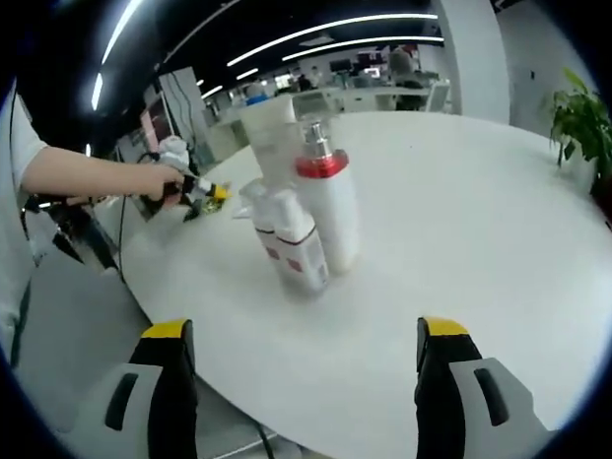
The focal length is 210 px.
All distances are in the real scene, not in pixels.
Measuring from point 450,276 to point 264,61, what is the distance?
577.3cm

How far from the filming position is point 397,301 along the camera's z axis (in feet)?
0.609

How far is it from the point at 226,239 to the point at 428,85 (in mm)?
3709

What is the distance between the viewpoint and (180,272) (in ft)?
1.001

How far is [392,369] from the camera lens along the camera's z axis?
13.6 centimetres

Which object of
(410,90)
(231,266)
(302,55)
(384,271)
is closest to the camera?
(384,271)

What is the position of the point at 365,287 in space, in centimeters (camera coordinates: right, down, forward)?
(6.3, 6.1, 21.0)

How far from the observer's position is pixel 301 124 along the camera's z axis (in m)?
0.153

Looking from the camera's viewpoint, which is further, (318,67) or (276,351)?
(318,67)

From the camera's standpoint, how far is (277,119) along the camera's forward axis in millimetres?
165

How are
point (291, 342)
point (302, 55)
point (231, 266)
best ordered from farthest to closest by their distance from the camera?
point (302, 55) > point (231, 266) > point (291, 342)

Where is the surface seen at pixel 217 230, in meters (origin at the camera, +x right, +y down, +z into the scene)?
(-0.169, 0.003, 0.373)

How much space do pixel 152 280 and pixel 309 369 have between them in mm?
331

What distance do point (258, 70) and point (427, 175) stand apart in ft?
18.210

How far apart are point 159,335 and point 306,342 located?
13.8cm

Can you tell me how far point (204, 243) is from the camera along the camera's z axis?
35.1 cm

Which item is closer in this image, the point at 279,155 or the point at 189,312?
the point at 279,155

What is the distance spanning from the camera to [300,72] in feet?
13.691

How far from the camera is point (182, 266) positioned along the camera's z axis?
316 millimetres

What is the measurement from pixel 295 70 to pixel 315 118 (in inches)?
220.86

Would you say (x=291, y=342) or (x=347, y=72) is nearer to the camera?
(x=291, y=342)

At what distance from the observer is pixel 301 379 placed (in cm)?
14.9

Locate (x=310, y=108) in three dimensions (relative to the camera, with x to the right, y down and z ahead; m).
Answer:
(0.050, -1.210, 1.843)
